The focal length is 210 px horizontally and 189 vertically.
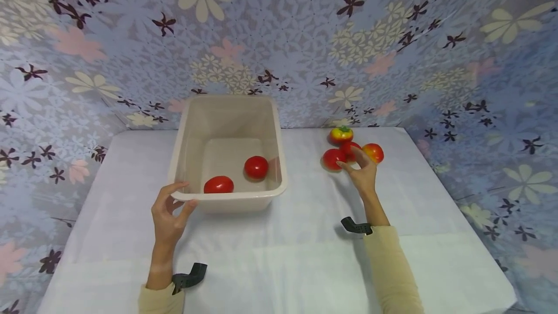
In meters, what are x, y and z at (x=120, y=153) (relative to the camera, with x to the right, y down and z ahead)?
(-0.445, -0.009, 0.616)

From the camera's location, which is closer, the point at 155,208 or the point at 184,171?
the point at 155,208

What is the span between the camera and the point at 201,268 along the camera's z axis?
0.410m

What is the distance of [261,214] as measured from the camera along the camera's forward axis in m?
0.530

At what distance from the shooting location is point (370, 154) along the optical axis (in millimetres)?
624

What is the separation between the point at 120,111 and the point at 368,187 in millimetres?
696

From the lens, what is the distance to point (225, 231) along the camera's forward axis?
1.669ft

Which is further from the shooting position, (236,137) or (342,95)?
(236,137)

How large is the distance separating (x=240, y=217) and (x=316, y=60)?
1.426 feet

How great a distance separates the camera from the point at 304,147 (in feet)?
2.306

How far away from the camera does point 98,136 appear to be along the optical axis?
610mm

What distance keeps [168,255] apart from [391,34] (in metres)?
0.639

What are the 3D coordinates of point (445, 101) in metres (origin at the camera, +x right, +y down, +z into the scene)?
(0.512, -0.181, 0.624)

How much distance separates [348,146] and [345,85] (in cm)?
20.6

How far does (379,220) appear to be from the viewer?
46.1cm

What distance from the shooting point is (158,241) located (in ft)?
1.243

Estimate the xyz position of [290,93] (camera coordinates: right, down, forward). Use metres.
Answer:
(0.047, -0.187, 0.562)

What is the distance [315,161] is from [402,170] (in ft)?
0.964

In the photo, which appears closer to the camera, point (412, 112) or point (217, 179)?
point (217, 179)

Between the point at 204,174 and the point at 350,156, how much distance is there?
439 mm

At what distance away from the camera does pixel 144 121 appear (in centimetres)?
63.7

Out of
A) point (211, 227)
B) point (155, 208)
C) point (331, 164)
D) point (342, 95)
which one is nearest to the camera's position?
point (155, 208)

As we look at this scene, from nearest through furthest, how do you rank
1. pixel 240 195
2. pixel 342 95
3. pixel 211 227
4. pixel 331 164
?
pixel 240 195
pixel 211 227
pixel 342 95
pixel 331 164
